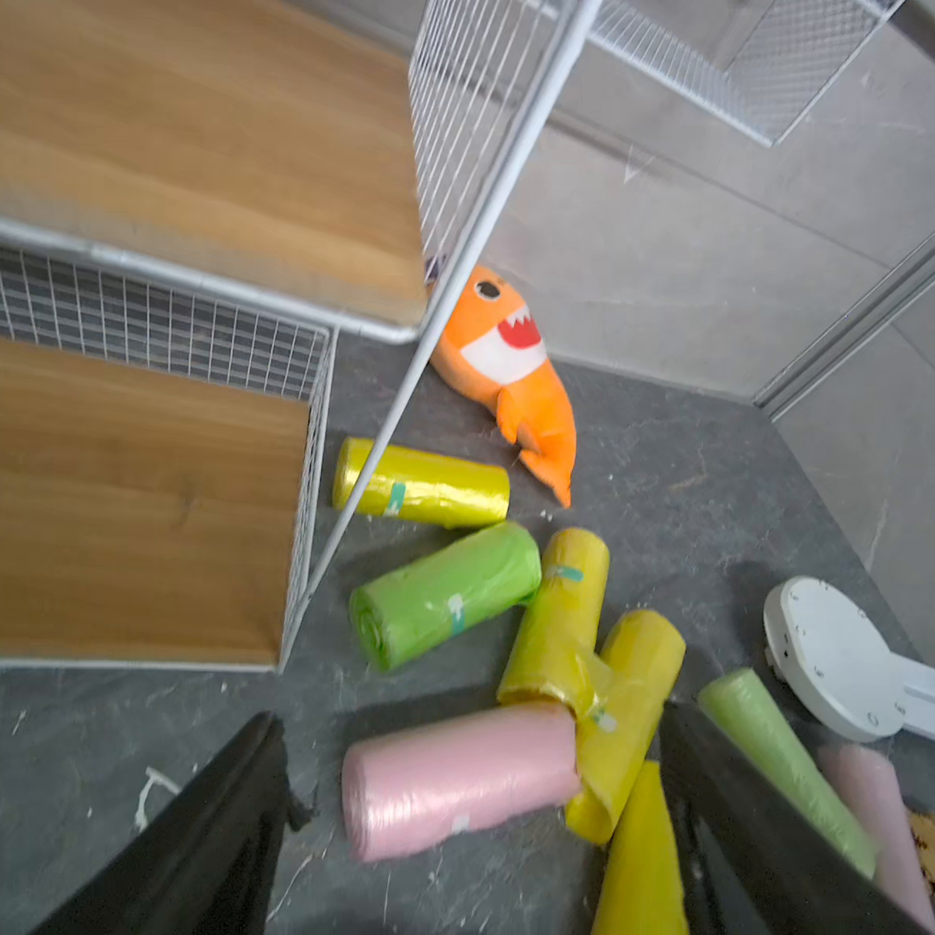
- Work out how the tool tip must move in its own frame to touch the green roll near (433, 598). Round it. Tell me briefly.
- Go 3 centimeters left, 14 centimeters down and 19 centimeters forward.
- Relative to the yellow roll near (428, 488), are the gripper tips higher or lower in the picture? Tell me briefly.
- In the picture, the gripper tips appear lower than the yellow roll near (428, 488).
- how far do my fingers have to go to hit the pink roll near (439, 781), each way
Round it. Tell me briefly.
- 2 centimeters left, 18 centimeters down and 11 centimeters forward, gripper frame.
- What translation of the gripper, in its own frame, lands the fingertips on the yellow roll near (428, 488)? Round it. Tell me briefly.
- Go 4 centimeters left, 11 centimeters down and 27 centimeters forward.
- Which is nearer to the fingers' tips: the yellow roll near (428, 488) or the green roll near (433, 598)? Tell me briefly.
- The green roll sits closer.
